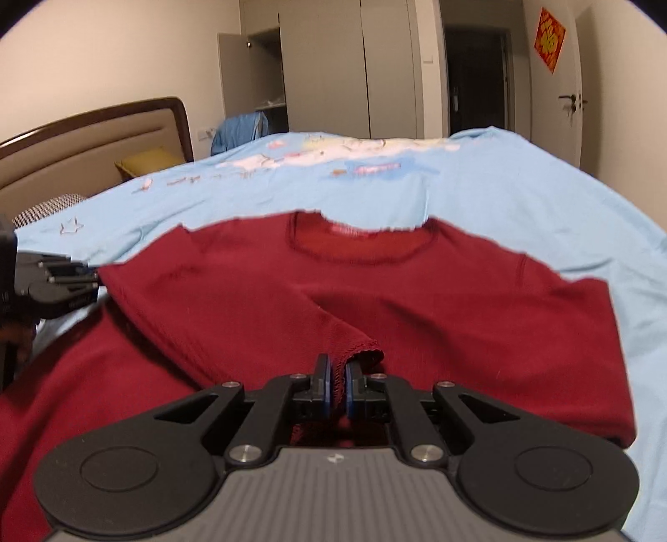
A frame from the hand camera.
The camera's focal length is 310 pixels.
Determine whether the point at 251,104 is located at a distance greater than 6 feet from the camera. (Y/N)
Y
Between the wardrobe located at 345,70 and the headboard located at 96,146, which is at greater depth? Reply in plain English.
That would be the wardrobe.
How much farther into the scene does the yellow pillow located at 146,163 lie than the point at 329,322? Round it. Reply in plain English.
Around 4 feet deeper.
